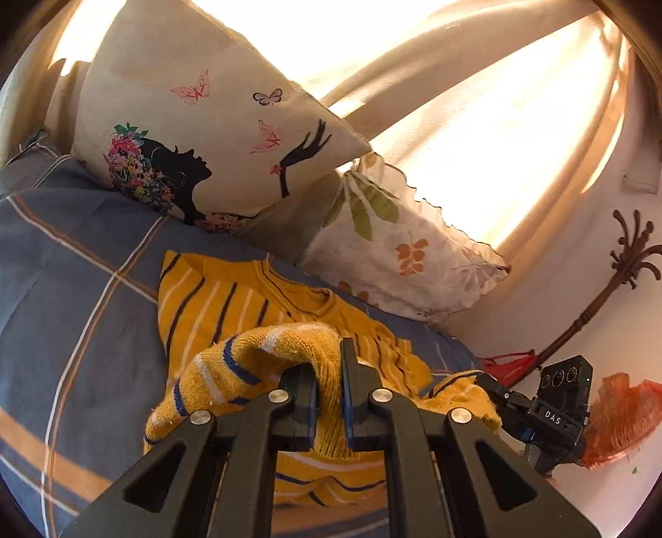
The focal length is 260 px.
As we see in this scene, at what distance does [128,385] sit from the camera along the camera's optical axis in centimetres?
15.1

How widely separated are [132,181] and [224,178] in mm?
134

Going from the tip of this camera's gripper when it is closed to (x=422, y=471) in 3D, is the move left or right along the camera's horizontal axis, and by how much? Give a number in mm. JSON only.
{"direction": "right", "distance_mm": 23}

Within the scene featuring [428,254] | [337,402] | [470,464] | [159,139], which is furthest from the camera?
[428,254]

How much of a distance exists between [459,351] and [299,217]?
1.839 ft

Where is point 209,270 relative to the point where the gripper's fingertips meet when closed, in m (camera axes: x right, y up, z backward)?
(-0.143, 0.044, -0.148)

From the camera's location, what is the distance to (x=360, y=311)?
0.436 metres

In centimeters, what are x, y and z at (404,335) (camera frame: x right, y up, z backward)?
(16.0, -12.2, -52.2)

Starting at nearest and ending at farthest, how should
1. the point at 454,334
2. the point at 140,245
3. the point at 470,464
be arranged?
the point at 470,464 < the point at 140,245 < the point at 454,334

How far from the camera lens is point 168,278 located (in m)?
0.230

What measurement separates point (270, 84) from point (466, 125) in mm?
344

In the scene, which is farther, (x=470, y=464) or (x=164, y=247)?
(x=164, y=247)

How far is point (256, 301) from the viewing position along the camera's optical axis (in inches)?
10.56

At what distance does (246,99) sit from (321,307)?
11.75 inches

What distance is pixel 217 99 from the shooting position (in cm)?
18.7

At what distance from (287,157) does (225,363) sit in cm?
23.4

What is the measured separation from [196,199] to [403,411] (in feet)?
1.044

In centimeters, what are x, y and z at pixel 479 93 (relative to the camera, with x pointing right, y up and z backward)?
(26.3, 32.4, -29.9)

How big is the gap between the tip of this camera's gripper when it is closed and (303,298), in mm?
246

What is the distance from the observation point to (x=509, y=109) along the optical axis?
1.043ft

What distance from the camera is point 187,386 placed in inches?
3.71

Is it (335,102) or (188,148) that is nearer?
(188,148)

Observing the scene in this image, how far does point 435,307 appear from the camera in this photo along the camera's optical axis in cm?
56.9

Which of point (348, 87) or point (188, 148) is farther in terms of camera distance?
point (348, 87)

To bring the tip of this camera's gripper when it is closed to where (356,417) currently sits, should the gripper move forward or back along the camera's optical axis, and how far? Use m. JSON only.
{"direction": "back", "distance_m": 0.059}

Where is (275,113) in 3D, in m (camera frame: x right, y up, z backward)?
(-0.055, 0.167, -0.215)

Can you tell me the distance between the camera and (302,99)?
0.220m
